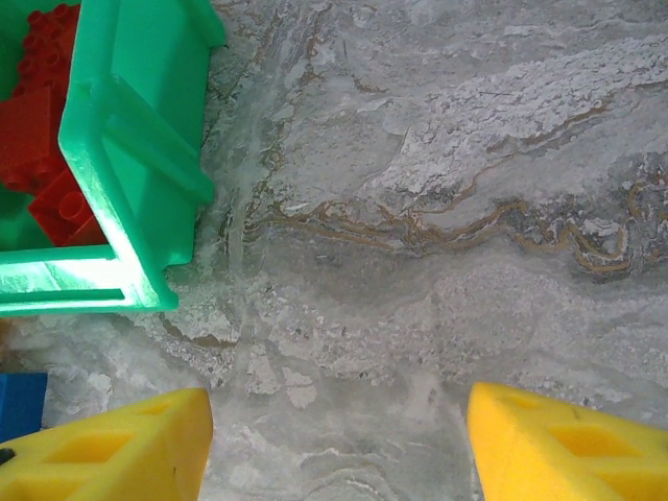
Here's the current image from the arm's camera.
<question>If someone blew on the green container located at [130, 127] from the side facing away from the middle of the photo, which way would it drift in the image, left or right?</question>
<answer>right</answer>
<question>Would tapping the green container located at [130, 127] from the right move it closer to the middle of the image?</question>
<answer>no</answer>
